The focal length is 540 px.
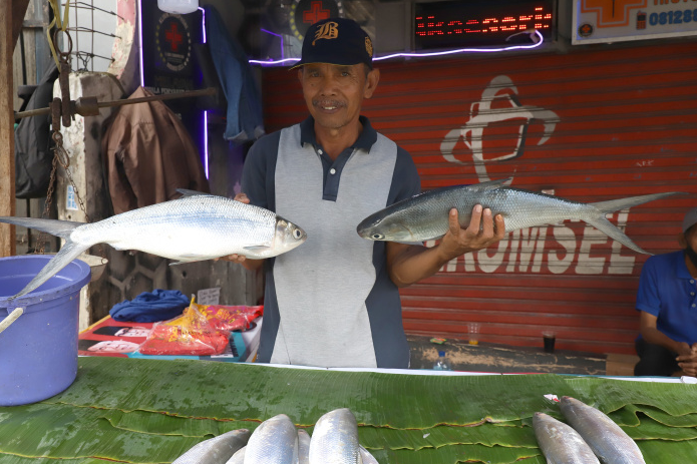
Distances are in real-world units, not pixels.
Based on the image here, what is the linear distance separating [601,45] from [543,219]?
4390 millimetres

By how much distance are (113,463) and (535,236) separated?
528cm

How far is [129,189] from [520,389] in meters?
3.70

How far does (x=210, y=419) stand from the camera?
201cm

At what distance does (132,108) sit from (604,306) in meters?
5.22

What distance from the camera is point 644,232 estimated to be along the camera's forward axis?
5.93 meters

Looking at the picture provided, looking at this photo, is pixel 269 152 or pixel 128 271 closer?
pixel 269 152

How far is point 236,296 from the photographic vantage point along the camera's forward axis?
6.57m

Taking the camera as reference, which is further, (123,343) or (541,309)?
(541,309)

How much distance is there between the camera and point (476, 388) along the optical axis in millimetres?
2259

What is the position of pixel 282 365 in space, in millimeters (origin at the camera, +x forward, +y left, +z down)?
(2567, 313, 630)

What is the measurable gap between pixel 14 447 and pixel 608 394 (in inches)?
86.1

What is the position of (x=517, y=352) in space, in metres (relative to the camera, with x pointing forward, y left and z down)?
(6.23, -1.93, 1.37)

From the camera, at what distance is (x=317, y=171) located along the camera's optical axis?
9.12 ft

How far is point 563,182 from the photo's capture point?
20.0ft

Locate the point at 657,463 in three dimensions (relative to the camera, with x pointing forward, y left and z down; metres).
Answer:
(1.76, -0.99, 0.74)

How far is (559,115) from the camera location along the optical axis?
6.02 metres

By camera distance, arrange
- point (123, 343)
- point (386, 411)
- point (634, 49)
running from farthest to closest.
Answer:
point (634, 49) > point (123, 343) > point (386, 411)

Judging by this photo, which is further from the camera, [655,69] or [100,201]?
[655,69]

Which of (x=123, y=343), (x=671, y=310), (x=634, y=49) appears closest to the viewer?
(x=123, y=343)

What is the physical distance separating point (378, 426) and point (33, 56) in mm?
4997

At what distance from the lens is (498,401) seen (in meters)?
2.14

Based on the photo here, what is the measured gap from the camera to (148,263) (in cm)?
526
